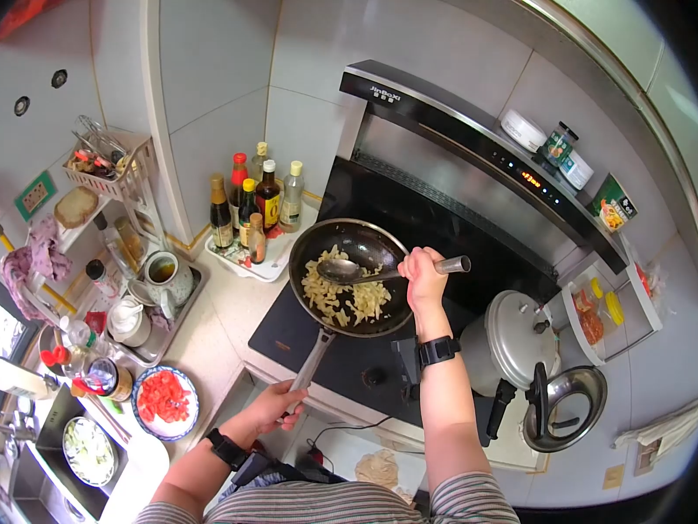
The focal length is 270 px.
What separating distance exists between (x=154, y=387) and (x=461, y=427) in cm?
63.8

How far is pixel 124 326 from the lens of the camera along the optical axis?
1.516 ft

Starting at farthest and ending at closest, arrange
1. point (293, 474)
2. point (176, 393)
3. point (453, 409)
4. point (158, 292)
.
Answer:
point (158, 292), point (176, 393), point (293, 474), point (453, 409)

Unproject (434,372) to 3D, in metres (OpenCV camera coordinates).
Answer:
(0.128, 0.159, 0.356)

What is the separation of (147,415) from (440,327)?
64.8cm

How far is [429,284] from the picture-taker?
37.0 cm

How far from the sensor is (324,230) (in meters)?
0.730

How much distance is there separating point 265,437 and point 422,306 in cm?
119.3

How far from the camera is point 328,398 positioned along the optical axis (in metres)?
0.594

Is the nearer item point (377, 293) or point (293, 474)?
point (293, 474)

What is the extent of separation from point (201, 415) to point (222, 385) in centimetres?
9.4

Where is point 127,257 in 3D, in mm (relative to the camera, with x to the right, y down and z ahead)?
(-608, -20, 555)

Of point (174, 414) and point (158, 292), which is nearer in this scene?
point (174, 414)

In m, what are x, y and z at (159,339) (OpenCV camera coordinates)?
(-0.493, 0.202, 0.555)

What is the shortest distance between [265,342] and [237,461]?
1.138 feet

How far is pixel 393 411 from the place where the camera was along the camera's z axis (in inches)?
23.85

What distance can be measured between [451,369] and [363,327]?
1.053 ft

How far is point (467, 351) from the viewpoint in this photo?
24.49 inches

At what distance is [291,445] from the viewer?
1.088 metres

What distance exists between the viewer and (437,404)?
32.9cm

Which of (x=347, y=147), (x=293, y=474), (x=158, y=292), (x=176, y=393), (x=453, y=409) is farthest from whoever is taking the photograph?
(x=347, y=147)

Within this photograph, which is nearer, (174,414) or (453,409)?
(453,409)

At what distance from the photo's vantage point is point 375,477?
1088 mm
